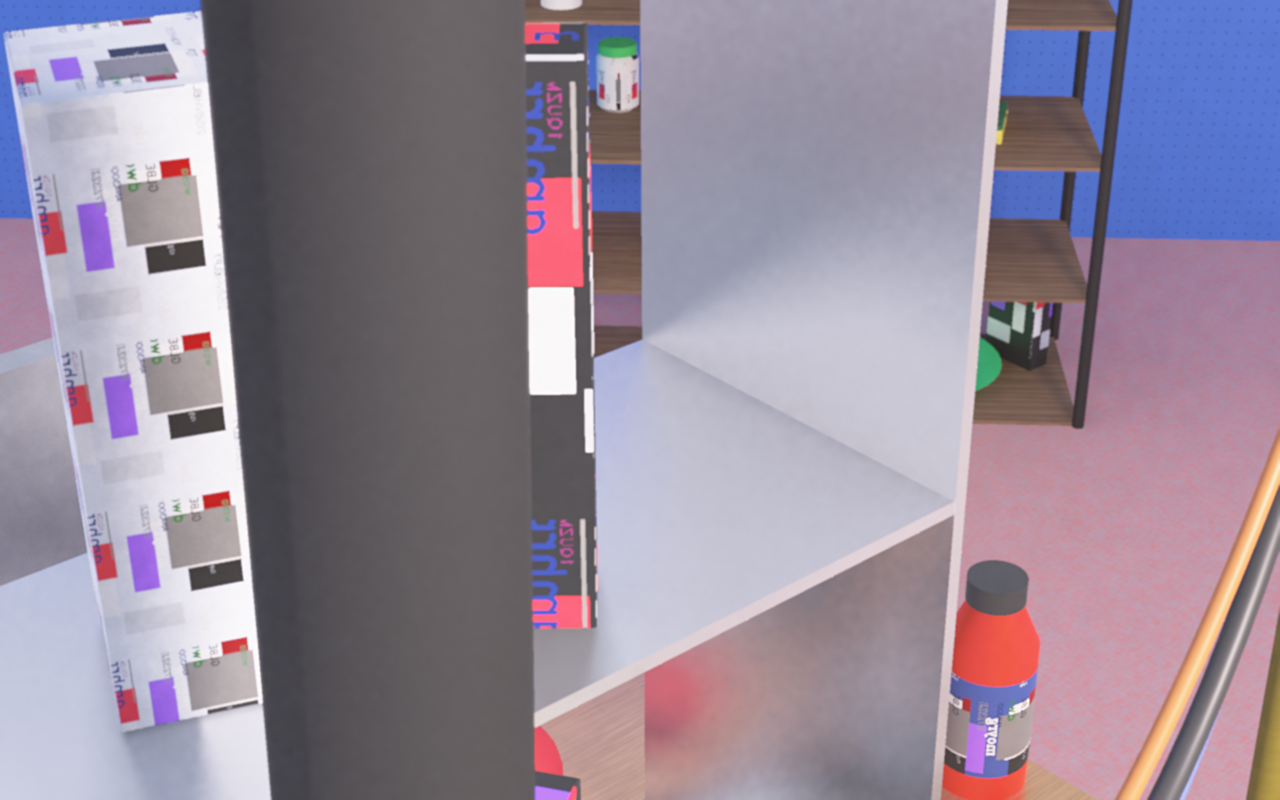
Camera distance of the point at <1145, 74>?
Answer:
Looks like 3273 mm.
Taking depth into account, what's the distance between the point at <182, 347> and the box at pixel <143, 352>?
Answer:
Somewhere around 11 mm.
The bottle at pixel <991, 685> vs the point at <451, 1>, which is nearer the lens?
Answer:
The point at <451, 1> is nearer the lens.
